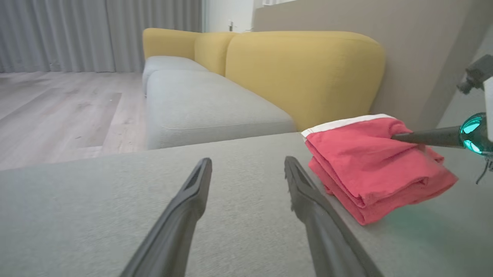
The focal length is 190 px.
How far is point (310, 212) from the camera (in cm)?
7.6
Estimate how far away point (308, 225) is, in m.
0.08
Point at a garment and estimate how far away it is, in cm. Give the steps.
Position in the image: (369, 169)
Edges: (359, 117), (397, 207)
Span in the image = sqrt((397 - 359)**2 + (207 - 117)**2) = 98 px
Physical span ~ 14.5 cm
Distance from the camera = focal length * physical span / span in the image = 190 * 14.5 / 98 = 28.1 cm
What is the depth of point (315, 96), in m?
0.75
